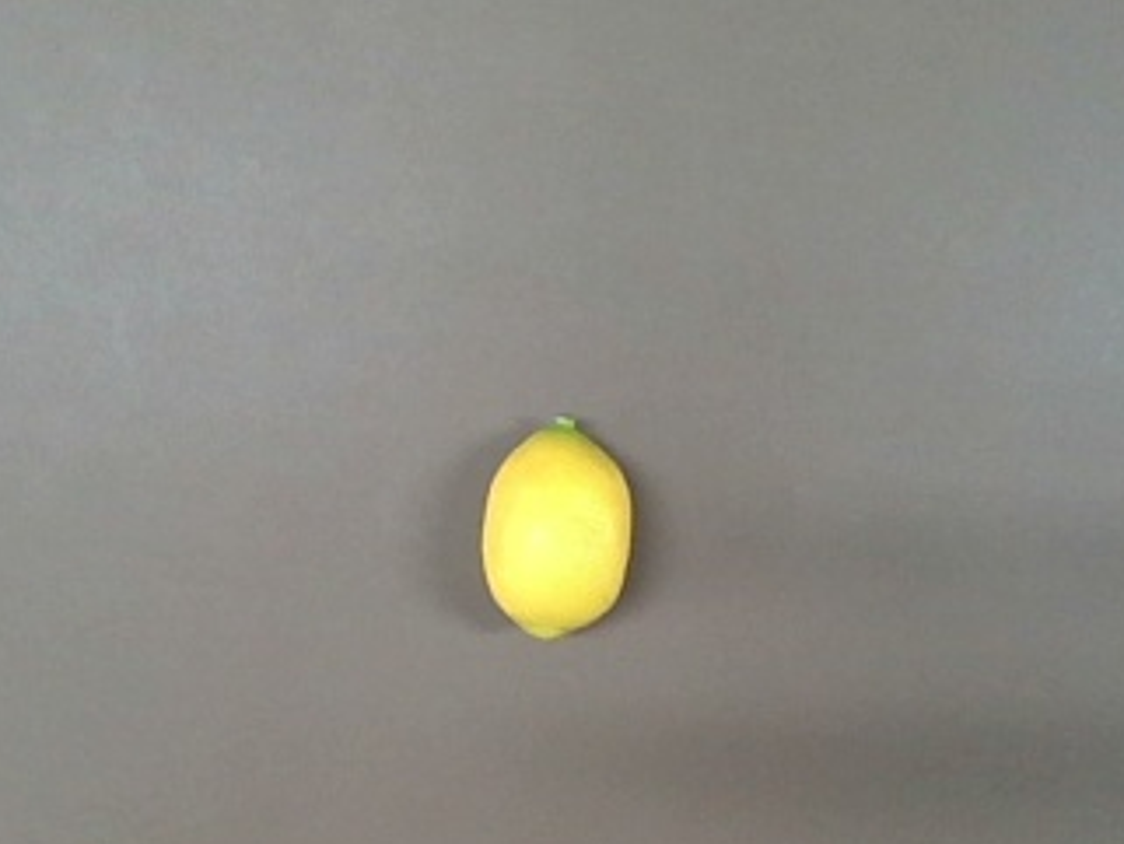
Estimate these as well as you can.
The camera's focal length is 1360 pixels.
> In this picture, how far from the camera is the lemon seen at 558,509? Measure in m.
Maybe 0.556 m.
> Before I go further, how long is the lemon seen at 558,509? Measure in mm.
About 92 mm.
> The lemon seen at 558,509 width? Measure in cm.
I'd say 6.0 cm.
